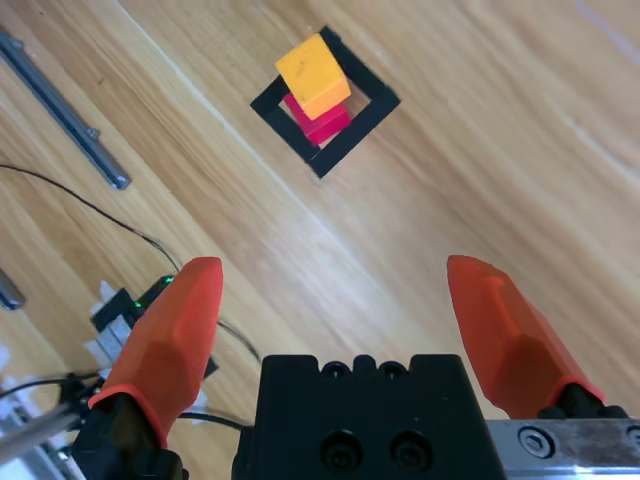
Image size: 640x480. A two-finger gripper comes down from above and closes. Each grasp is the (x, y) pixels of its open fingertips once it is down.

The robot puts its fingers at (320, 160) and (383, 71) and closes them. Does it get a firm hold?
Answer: No

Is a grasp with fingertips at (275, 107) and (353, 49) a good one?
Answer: Yes

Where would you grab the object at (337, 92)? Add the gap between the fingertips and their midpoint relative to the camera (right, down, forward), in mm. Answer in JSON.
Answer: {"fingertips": [[285, 130], [354, 47]], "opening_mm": 85, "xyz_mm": [0, -129, 317]}

